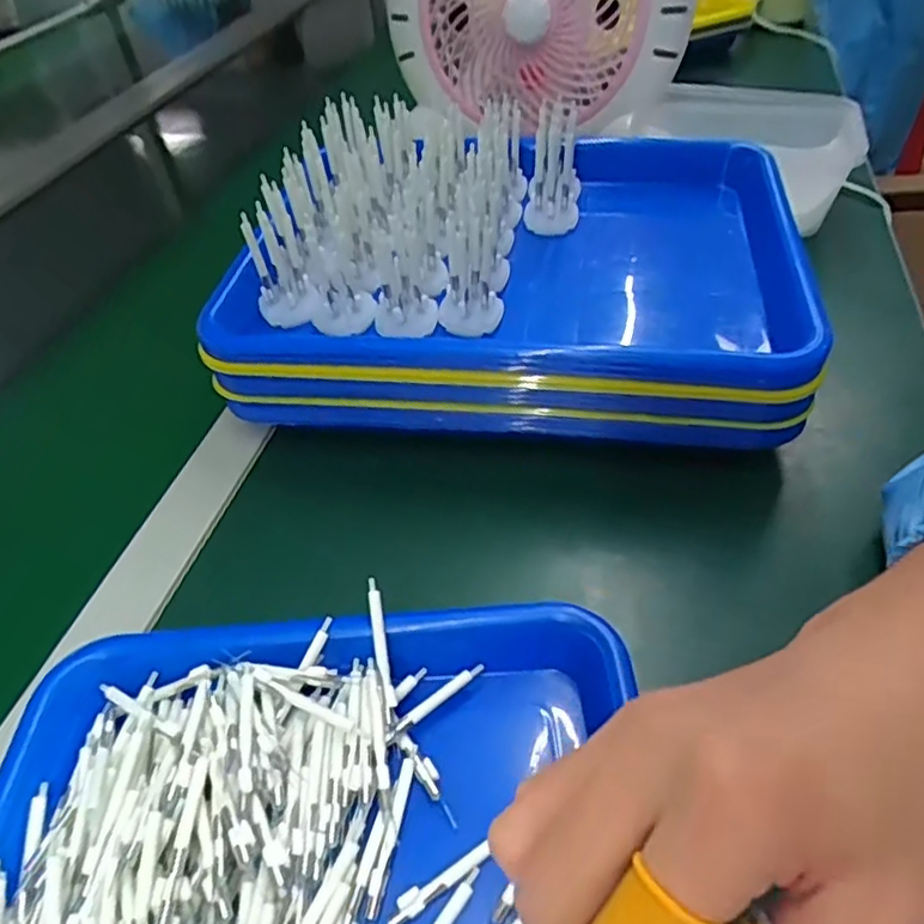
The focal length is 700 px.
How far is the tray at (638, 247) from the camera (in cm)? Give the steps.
Endpoints: (202, 310), (829, 334)
Physical size ≈ 37.2 cm
Apparent size = √((829 − 202)² + (334 − 310)²) = 627 px
Distance from the camera = focal length × physical size ÷ apparent size = 700 × 37.2 ÷ 627 = 41.5 cm
